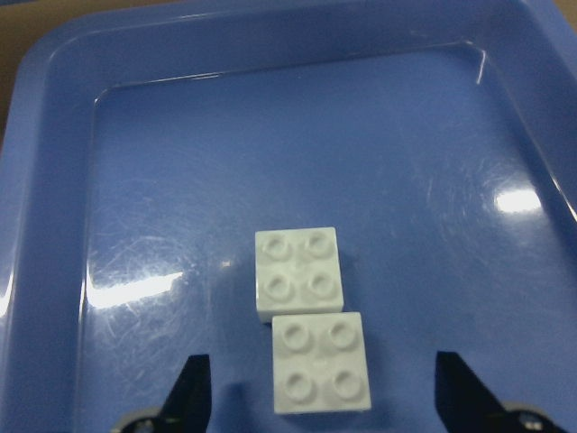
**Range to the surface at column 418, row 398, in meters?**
Approximately 0.154 meters.

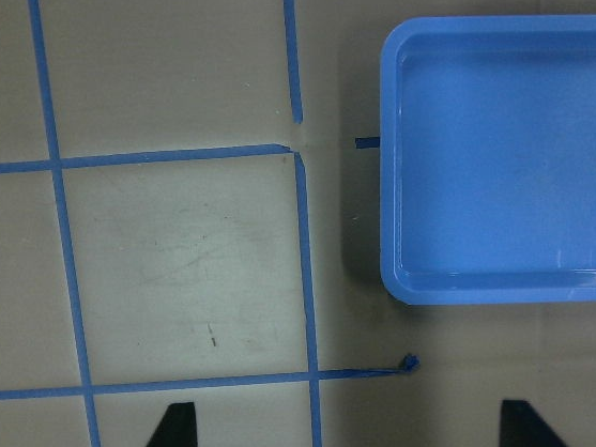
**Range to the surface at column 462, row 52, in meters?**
Approximately 0.466 meters.

